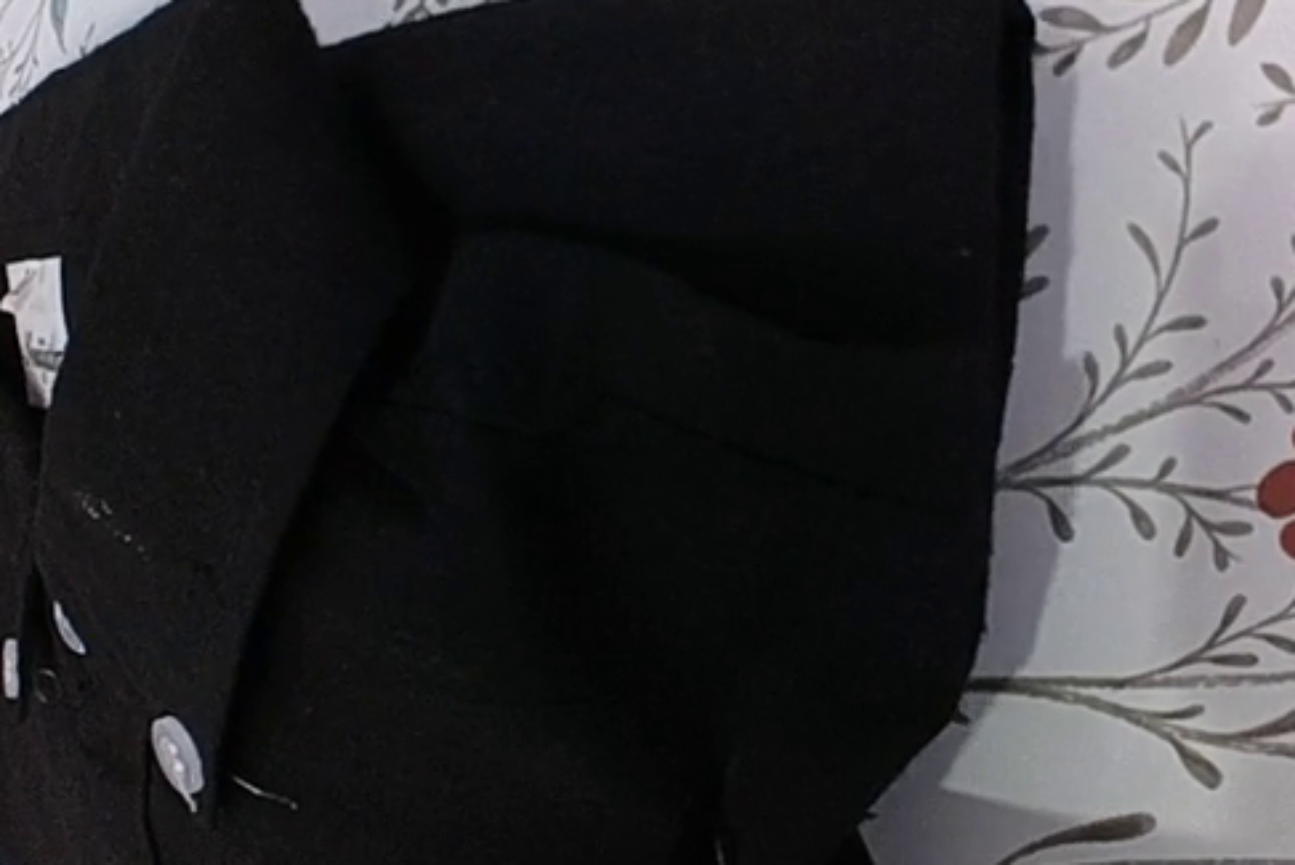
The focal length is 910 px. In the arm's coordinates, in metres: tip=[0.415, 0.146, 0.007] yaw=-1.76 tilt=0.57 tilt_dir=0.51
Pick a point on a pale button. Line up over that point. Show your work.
Pale button: pixel (174, 746)
Where the gripper would land: (786, 805)
Offset right in the picture ~ -0.083 m
Offset up in the picture ~ -0.002 m
Picture right, in the arm's axes = (cos(yaw), sin(yaw)) = (cos(-1.76), sin(-1.76)) = (-0.188, -0.982)
Picture up, in the arm's axes = (-sin(yaw), cos(yaw)) = (0.982, -0.188)
Move = offset right * picture right + offset up * picture up = -0.083 * (-0.188, -0.982) + (-0.002) * (0.982, -0.188) = (0.014, 0.082) m
New position = tip + move = (0.415, 0.146) + (0.014, 0.082) = (0.429, 0.228) m
Length of the move = sqrt(0.014**2 + 0.082**2) = 0.083 m
Lined up already (within 0.02 m)? 0.083 >= 0.02, so no
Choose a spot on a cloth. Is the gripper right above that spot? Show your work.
Cloth: pixel (464, 600)
Where the gripper would land: (786, 805)
Offset right in the picture ~ -0.030 m
Offset up in the picture ~ 0.027 m
Picture right, in the arm's axes = (cos(yaw), sin(yaw)) = (cos(-1.76), sin(-1.76)) = (-0.188, -0.982)
Picture up, in the arm's axes = (-sin(yaw), cos(yaw)) = (0.982, -0.188)
Move = offset right * picture right + offset up * picture up = -0.030 * (-0.188, -0.982) + 0.027 * (0.982, -0.188) = (0.032, 0.024) m
New position = tip + move = (0.415, 0.146) + (0.032, 0.024) = (0.447, 0.170) m
Length of the move = sqrt(0.032**2 + 0.024**2) = 0.040 m
Lined up (within 0.02 m)? 0.040 >= 0.02, so no
